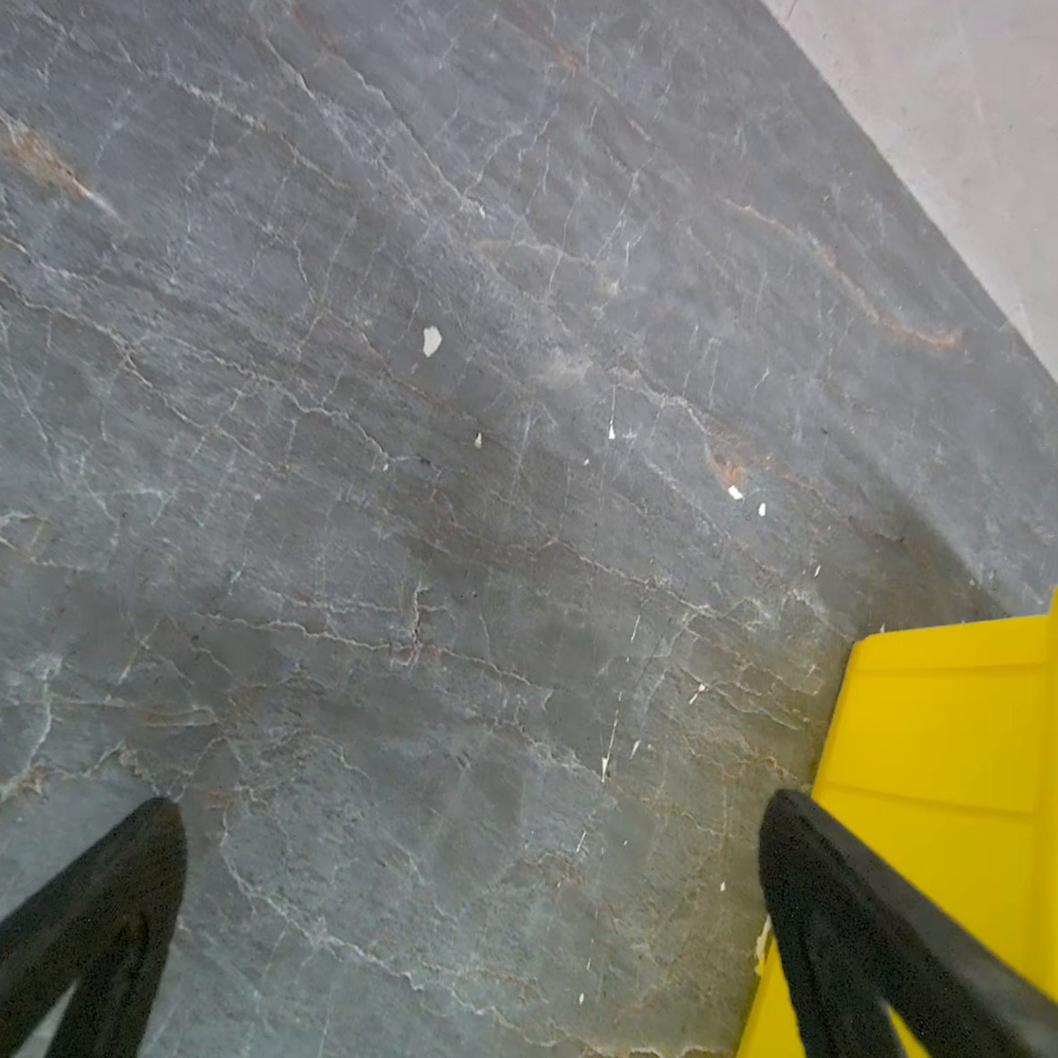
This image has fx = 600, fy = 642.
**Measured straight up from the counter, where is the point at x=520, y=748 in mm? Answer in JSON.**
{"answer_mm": 0}

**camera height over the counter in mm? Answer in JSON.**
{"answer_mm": 161}

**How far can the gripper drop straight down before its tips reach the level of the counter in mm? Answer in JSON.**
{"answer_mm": 65}

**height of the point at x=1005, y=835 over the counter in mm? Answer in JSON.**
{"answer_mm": 62}

